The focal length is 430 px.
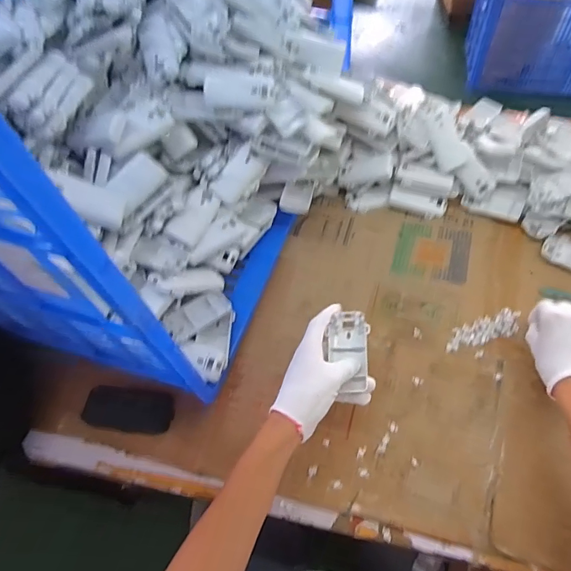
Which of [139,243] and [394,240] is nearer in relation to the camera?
[139,243]

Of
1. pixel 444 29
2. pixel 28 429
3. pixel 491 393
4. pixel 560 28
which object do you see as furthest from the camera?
pixel 444 29

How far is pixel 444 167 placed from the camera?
67.9cm

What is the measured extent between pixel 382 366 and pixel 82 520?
2.689 ft

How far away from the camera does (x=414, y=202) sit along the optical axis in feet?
2.270

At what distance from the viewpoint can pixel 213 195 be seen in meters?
0.633

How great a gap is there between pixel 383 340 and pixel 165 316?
0.293 metres

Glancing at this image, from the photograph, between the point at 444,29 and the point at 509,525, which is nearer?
the point at 509,525

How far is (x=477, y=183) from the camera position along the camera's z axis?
67.4cm

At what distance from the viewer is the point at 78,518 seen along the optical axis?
97.8 cm

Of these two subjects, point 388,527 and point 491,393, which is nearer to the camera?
point 388,527

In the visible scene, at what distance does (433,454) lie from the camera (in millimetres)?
502

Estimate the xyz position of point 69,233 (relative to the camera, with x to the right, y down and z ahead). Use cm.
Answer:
(-13.4, -3.1, 29.1)

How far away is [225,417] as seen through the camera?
0.565 meters

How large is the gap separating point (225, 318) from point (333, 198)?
0.287 metres

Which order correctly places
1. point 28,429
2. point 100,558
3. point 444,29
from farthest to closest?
point 444,29 → point 100,558 → point 28,429

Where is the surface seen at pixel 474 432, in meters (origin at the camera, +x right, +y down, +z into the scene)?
(0.235, 0.183, 0.506)

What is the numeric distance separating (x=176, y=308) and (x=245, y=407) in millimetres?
159

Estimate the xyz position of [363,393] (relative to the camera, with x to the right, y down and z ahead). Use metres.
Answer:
(0.091, 0.125, 0.484)

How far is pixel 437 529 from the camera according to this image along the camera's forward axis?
1.523 feet

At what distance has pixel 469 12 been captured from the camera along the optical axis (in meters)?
1.932

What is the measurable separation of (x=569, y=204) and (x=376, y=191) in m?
0.300

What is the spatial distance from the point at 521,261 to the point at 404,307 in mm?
196
